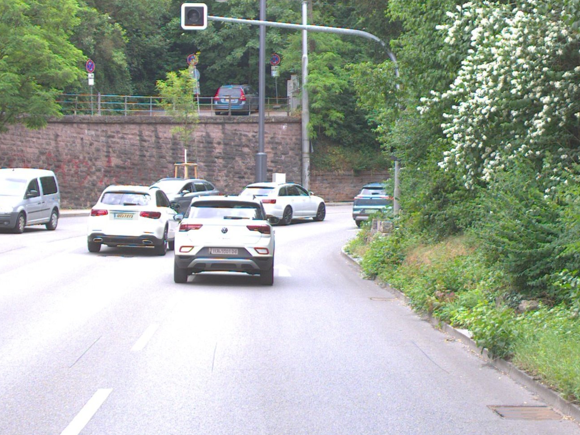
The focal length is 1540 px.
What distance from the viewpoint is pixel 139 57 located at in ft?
254

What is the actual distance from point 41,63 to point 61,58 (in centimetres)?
423

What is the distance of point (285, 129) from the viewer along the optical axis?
235 ft

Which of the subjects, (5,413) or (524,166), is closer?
(5,413)

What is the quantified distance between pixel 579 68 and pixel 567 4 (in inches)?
75.9

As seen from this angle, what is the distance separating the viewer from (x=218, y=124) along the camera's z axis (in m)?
68.9

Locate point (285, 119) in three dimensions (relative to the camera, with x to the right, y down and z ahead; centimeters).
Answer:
(-19, -450, 7161)

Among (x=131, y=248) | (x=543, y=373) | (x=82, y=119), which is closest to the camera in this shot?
(x=543, y=373)

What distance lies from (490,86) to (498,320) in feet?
19.0

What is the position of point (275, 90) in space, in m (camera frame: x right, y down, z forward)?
(-0.65, -5.68, 69.79)

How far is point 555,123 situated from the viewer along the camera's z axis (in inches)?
738

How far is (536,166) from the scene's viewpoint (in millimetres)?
18909

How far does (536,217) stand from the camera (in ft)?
60.1

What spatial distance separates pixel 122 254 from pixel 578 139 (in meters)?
18.6

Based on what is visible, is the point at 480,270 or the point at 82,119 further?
the point at 82,119

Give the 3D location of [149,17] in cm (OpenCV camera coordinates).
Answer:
(-711, -1002, 7782)

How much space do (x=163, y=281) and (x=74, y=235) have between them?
16.9 meters

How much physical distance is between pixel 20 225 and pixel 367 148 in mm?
33605

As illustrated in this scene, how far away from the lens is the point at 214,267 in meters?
26.3

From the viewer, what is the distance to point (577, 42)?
19.3m

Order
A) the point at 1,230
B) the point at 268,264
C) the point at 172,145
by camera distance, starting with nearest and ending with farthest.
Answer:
1. the point at 268,264
2. the point at 1,230
3. the point at 172,145

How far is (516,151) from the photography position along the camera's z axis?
20734 millimetres

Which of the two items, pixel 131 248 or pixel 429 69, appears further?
pixel 131 248
